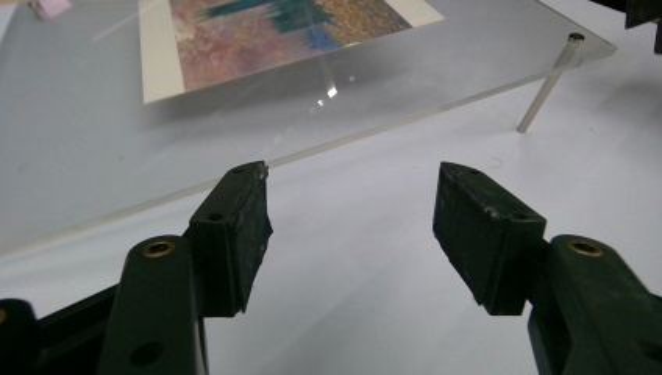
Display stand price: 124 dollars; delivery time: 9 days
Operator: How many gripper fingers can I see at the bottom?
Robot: Two
Operator: Need depth of the plate near column 96, row 149 from the camera. Use millimetres.
Robot: 184mm
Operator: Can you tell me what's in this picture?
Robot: Two black gripper fingers are open over a white surface, with a colourful print and a clear raised sheet behind them.
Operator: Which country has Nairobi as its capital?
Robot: Kenya
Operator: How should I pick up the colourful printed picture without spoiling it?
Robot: Hold it gently by its edges
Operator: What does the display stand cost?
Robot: 124 dollars
